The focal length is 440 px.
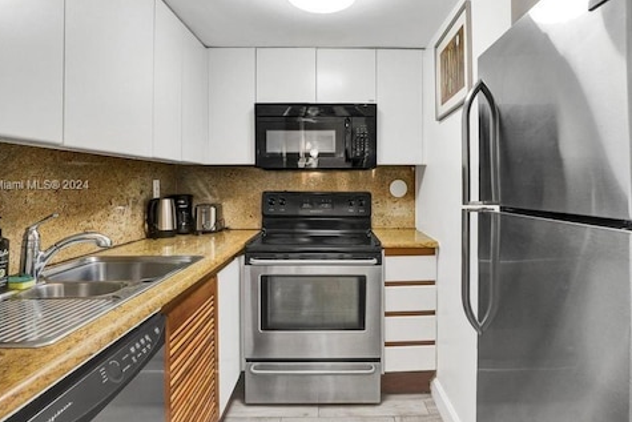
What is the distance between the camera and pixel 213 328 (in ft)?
6.72

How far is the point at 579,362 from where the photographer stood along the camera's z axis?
2.61ft

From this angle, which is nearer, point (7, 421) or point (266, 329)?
point (7, 421)

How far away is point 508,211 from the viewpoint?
1112 mm

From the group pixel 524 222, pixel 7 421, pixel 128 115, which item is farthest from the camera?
pixel 128 115

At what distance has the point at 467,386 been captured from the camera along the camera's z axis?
6.40 ft

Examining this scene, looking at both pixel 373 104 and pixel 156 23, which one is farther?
pixel 373 104

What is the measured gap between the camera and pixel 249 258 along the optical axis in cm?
254

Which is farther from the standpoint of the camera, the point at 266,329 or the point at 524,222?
the point at 266,329

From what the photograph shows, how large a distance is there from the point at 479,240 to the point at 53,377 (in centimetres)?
110

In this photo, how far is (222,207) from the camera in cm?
327

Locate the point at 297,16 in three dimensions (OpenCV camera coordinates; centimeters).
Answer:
(-10, -104, 231)

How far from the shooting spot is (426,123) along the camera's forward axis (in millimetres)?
2809

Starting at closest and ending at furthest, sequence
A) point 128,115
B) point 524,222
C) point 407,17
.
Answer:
point 524,222, point 128,115, point 407,17

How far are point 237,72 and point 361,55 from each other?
83cm

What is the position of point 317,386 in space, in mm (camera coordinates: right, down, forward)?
(13, 987, 2547)

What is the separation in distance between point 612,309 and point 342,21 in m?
2.10

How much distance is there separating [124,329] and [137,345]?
0.12 meters

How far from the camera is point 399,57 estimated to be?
2.85 m

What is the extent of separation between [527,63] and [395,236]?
1959 millimetres

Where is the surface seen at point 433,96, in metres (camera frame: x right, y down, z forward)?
(0.72, -0.71, 2.63)

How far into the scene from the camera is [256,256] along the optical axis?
8.32 feet

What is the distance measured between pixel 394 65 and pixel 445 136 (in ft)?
2.57
